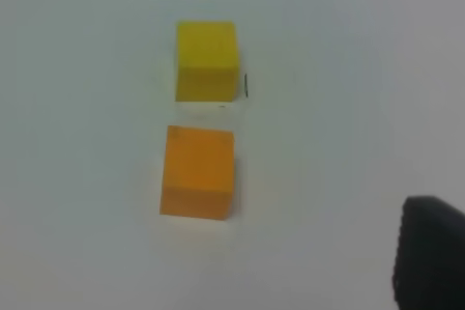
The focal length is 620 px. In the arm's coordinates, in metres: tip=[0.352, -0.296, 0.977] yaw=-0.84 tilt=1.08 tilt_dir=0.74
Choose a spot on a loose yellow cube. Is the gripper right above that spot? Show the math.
Loose yellow cube: pixel (206, 61)
Where the gripper would land: below the picture
Error right in the picture ≈ 0.032 m
Error up in the picture ≈ 0.213 m
Picture right, in the arm's axes = (cos(yaw), sin(yaw)) = (cos(-0.84), sin(-0.84)) = (0.667, -0.745)
Picture up, in the arm's axes = (-sin(yaw), cos(yaw)) = (0.745, 0.667)
Move = error right * picture right + error up * picture up = 0.032 * (0.667, -0.745) + 0.213 * (0.745, 0.667) = (0.180, 0.118) m
Goal = tip + move = (0.352, -0.296) + (0.180, 0.118) = (0.532, -0.178) m
Distance to move = sqrt(0.180^2 + 0.118^2) = 0.215 m
Lined up (within 0.02 m)? 0.215 >= 0.02, so no
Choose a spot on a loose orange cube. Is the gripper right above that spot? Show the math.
Loose orange cube: pixel (198, 170)
Where the gripper would land: below the picture
Error right in the picture ≈ 0.022 m
Error up in the picture ≈ 0.134 m
Picture right, in the arm's axes = (cos(yaw), sin(yaw)) = (cos(-0.84), sin(-0.84)) = (0.667, -0.745)
Picture up, in the arm's axes = (-sin(yaw), cos(yaw)) = (0.745, 0.667)
Move = error right * picture right + error up * picture up = 0.022 * (0.667, -0.745) + 0.134 * (0.745, 0.667) = (0.115, 0.073) m
Goal = tip + move = (0.352, -0.296) + (0.115, 0.073) = (0.467, -0.223) m
Distance to move = sqrt(0.115^2 + 0.073^2) = 0.136 m
Lined up (within 0.02 m)? 0.136 >= 0.02, so no
